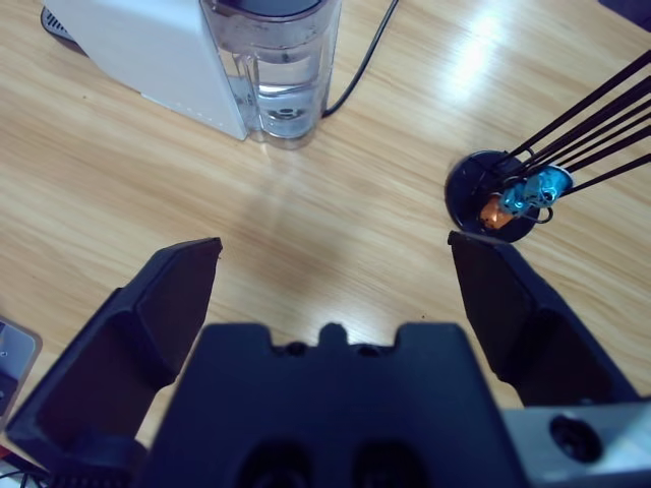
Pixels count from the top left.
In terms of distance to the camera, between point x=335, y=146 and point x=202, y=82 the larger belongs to point x=335, y=146.
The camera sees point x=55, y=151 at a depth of 12 inches.
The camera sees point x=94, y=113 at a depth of 13 inches.
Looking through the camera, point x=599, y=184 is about 14 inches away.
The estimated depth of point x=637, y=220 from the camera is 14 inches.
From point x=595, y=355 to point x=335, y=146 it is 13 inches.
